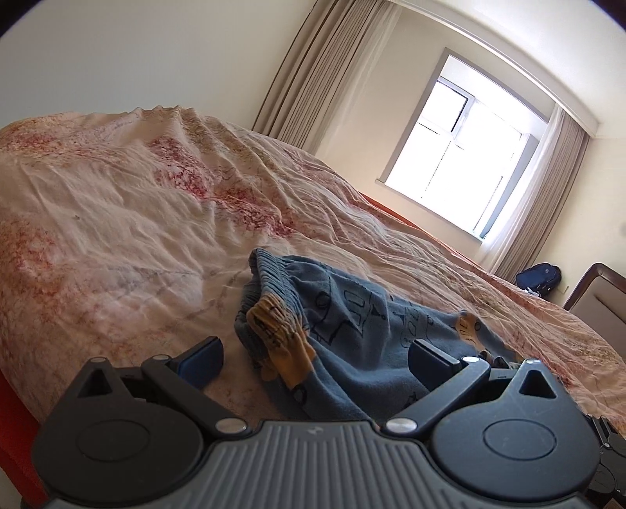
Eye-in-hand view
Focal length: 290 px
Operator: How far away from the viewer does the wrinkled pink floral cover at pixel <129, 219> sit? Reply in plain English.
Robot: 0.19 metres or so.
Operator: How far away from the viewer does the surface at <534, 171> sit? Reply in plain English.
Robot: 2.13 metres or so.
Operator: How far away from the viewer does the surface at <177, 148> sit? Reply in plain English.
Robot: 0.32 metres or so.
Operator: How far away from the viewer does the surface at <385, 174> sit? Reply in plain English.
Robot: 2.59 metres or so.
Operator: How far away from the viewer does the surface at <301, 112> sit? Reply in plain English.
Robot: 2.36 metres or so.
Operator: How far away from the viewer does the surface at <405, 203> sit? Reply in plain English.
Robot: 2.65 metres or so.
